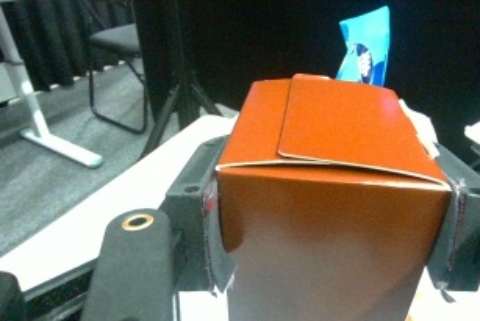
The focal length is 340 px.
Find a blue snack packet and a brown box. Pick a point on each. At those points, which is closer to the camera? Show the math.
Blue snack packet: pixel (365, 28), depth ≈ 32.7 cm
Brown box: pixel (335, 188), depth ≈ 7.7 cm
Depths: 7.7 < 32.7
Closer to the camera: brown box
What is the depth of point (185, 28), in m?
1.43
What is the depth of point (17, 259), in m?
0.39
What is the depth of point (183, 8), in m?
1.39
